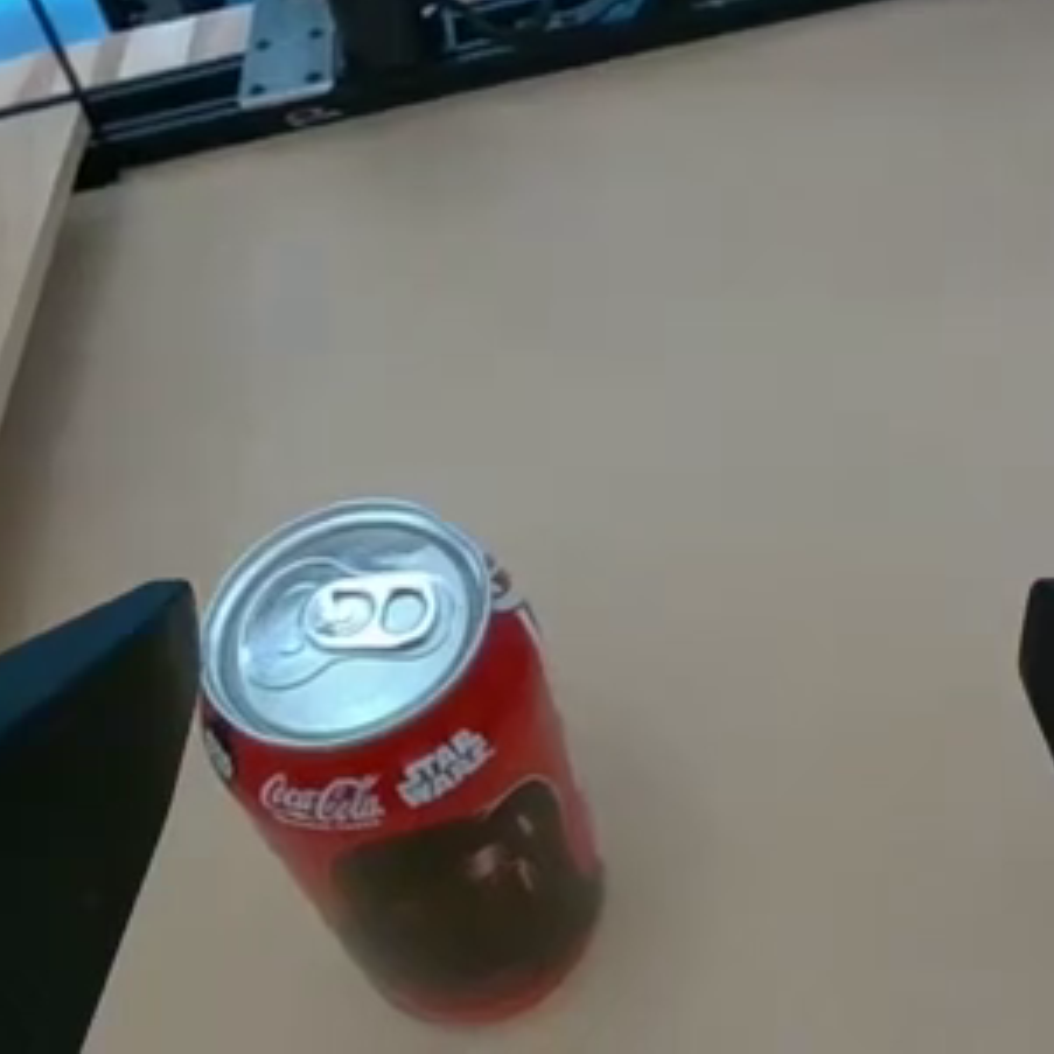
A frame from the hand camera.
| width (the silver-and-red can @ (383, 737)) | 5.8 cm |
| the silver-and-red can @ (383, 737) distance from viewpoint | 19.3 cm |
